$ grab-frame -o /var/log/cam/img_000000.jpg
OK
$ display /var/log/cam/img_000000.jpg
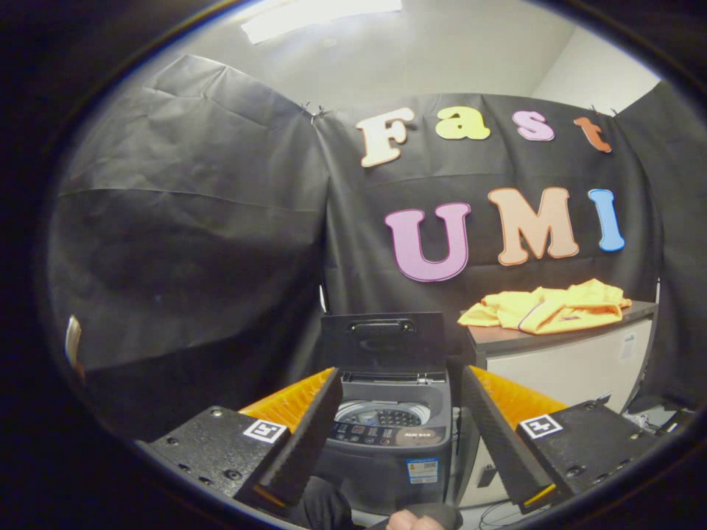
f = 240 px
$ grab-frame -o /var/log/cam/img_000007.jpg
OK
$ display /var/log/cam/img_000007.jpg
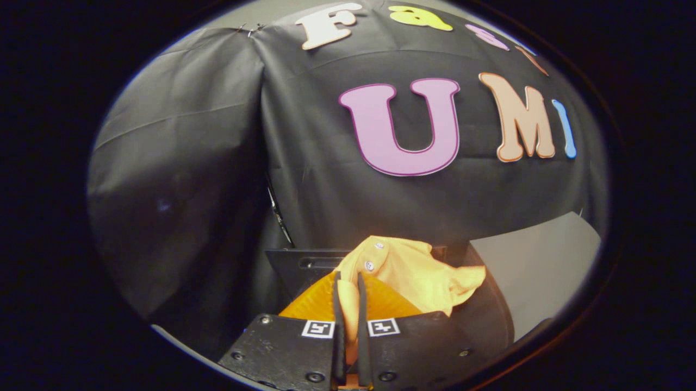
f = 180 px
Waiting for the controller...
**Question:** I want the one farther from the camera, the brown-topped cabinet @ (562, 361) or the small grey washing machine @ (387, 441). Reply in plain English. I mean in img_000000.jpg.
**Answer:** The small grey washing machine is farther.

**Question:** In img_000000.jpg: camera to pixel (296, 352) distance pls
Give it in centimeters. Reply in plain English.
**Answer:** Maybe 72.5 centimeters.

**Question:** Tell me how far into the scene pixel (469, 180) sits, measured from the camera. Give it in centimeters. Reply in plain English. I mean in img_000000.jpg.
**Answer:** I'd estimate 74.8 centimeters.

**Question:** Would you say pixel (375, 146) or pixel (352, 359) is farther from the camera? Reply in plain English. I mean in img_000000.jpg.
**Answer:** It's pixel (375, 146).

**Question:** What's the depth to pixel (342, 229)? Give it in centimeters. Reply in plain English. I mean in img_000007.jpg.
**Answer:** The depth is 54.5 centimeters.

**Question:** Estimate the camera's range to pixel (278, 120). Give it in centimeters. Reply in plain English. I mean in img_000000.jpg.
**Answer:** Depth: 68.1 centimeters.

